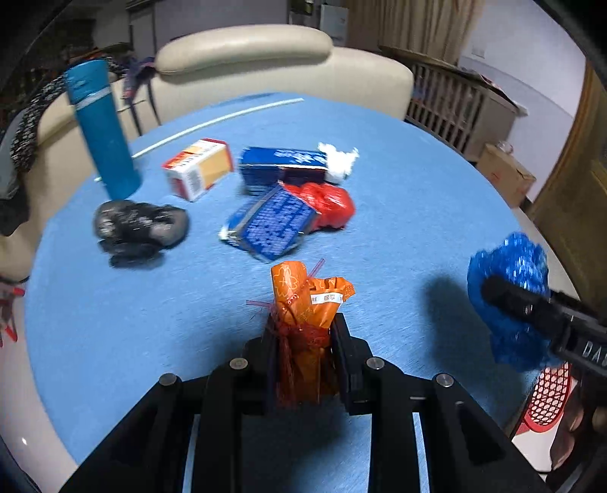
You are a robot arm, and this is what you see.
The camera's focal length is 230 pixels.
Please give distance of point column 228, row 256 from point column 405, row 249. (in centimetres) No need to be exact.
18cm
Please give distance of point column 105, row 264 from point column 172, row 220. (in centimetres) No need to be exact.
11cm
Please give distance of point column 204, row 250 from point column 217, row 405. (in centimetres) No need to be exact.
19cm
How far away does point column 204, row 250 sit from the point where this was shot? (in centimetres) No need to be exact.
22cm
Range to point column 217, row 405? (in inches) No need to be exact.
2in
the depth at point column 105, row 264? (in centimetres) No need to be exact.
20cm
